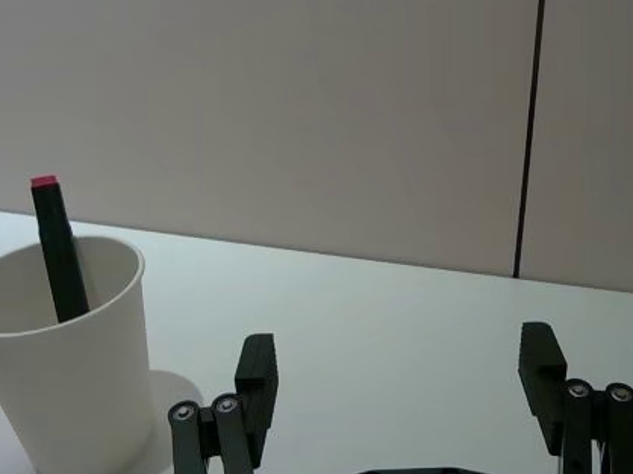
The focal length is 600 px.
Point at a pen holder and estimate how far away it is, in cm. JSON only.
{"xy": [70, 382], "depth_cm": 28.6}
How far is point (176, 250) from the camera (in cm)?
55.5
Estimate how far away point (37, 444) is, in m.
0.307
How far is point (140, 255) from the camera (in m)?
0.329
